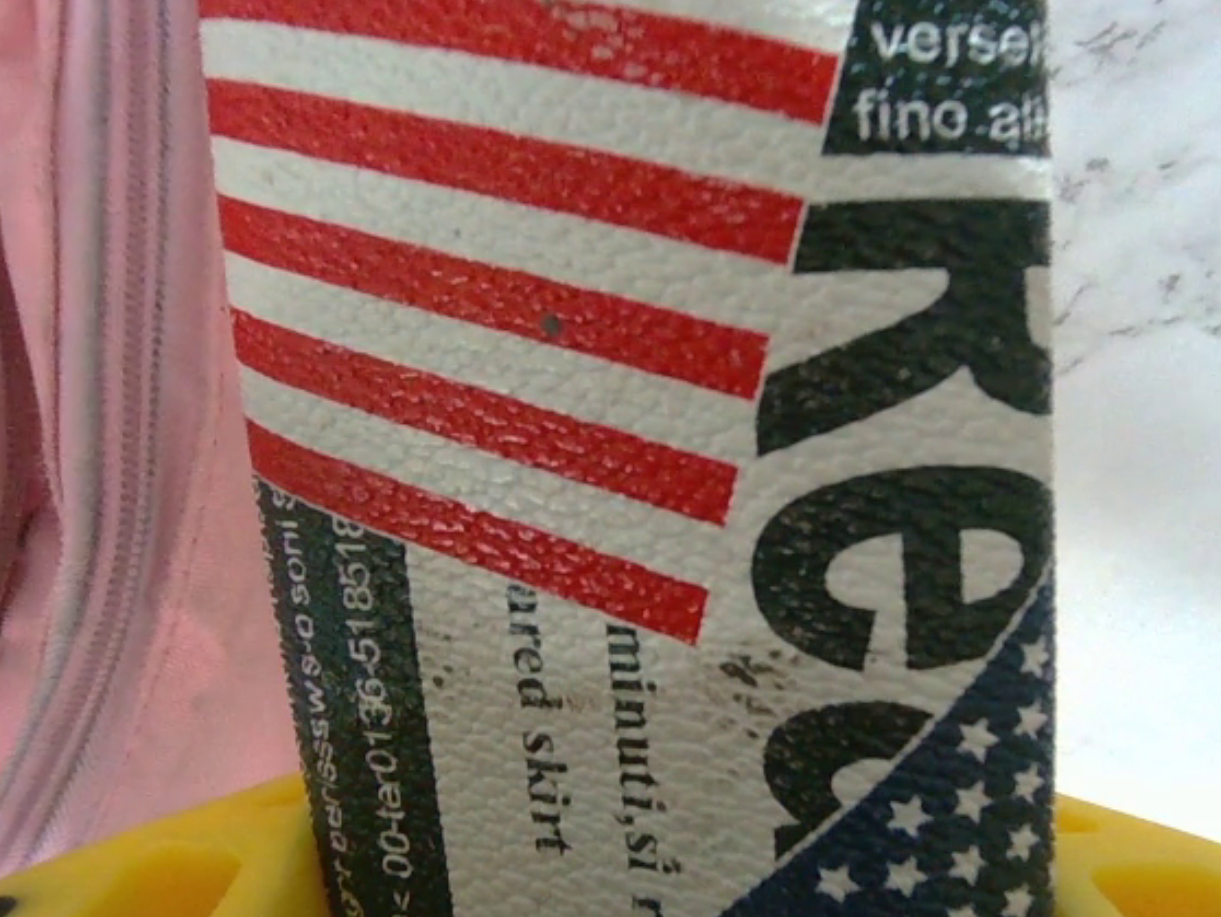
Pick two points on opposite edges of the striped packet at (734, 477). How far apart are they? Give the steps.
Physical size: about 6.0 cm
Edges: (259, 477), (1053, 477)
Size in pixels = 1053 - 259 = 794 px
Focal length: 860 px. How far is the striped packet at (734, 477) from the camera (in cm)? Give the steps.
Distance from the camera = focal length * physical size / size in pixels = 860 * 6.0 / 794 = 6.5 cm
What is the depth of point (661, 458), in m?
0.063
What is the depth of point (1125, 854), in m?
0.071
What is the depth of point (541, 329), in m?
0.063
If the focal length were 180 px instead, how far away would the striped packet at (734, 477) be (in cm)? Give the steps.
Distance from the camera = focal length * physical size / size in pixels = 180 * 6.0 / 794 = 1.4 cm
